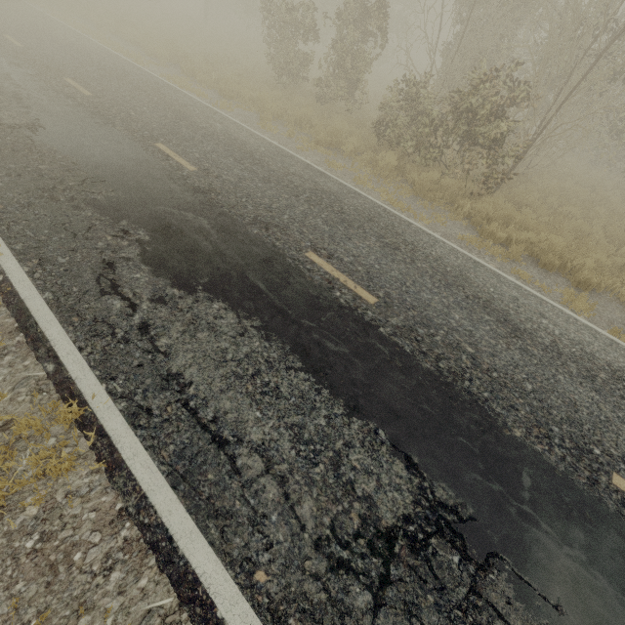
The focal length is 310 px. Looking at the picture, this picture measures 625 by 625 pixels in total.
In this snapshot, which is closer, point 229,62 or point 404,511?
point 404,511

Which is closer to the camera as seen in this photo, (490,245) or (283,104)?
(490,245)

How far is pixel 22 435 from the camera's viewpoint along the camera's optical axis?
2.73 m

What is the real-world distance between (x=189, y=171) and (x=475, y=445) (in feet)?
23.4

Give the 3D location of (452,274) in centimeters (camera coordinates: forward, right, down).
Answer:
(619, 278, -74)

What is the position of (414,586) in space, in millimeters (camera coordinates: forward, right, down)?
(2529, 826, 2217)

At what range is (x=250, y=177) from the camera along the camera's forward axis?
7.22 m

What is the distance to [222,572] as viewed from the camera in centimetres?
238

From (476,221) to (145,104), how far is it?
1013 centimetres

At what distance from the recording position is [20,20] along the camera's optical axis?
13.1m

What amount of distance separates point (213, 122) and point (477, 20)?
11.0m

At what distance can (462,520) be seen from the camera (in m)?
2.94

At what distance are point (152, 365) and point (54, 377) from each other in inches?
36.8

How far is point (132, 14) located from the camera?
839 inches

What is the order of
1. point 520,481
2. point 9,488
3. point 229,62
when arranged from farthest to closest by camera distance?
point 229,62 > point 520,481 > point 9,488

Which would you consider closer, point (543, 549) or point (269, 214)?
point (543, 549)

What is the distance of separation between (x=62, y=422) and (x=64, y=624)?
4.92 feet

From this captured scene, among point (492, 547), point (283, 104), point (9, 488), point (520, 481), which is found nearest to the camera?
point (9, 488)

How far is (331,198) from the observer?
24.6 ft

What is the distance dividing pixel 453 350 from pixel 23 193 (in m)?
7.16

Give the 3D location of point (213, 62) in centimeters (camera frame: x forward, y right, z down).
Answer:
(1506, -478, -1207)

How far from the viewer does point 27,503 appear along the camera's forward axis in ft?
7.88

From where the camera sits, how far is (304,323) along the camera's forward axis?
14.0 feet
